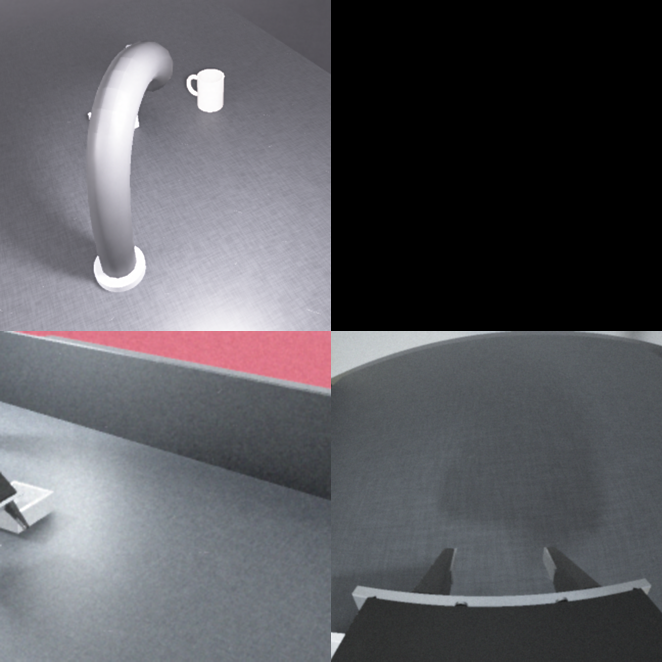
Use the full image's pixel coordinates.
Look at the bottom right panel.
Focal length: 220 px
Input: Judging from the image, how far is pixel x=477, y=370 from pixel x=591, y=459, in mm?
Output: About 290 mm.
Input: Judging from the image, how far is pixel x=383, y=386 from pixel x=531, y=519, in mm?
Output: About 433 mm.
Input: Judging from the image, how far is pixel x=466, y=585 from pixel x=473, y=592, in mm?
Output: About 7 mm.
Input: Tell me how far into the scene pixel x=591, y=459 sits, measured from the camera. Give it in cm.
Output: About 20.0 cm.
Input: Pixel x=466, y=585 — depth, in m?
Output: About 0.140 m.
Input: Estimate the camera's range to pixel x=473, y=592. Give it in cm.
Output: About 13.7 cm.
